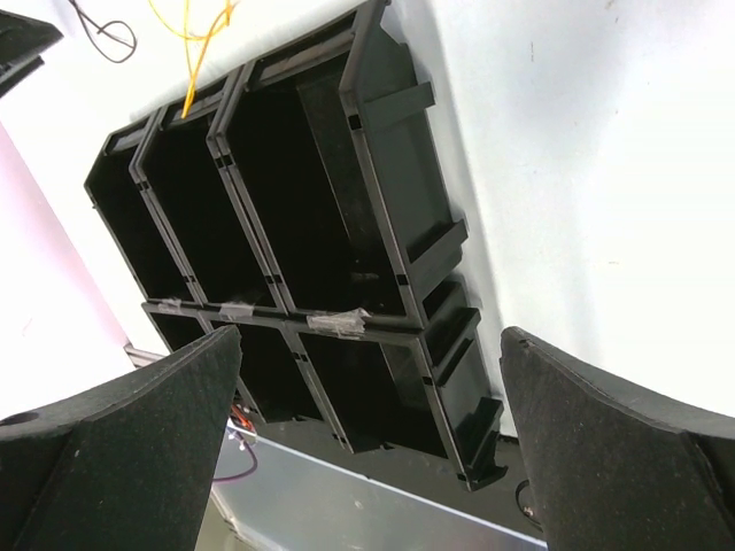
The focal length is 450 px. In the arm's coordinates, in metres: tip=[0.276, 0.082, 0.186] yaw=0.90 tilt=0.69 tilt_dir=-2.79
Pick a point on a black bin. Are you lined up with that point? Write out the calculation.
Black bin: at (319, 137)
Going straight down, the gripper lands at: (537, 184)
Error right in the picture: about -0.164 m
Error up in the picture: about 0.008 m
Picture right, in the arm's axes = (cos(yaw), sin(yaw)) = (cos(0.90), sin(0.90)) = (0.622, 0.783)
Picture up, in the arm's axes = (-sin(yaw), cos(yaw)) = (-0.783, 0.622)
Move = error right * picture right + error up * picture up = -0.164 * (0.622, 0.783) + 0.008 * (-0.783, 0.622) = (-0.108, -0.123) m
Target = tip + move = (0.276, 0.082) + (-0.108, -0.123) = (0.168, -0.041) m
Distance to move = sqrt((-0.108)^2 + (-0.123)^2) = 0.164 m
Lined up (within 0.02 m)? 0.164 >= 0.02, so no
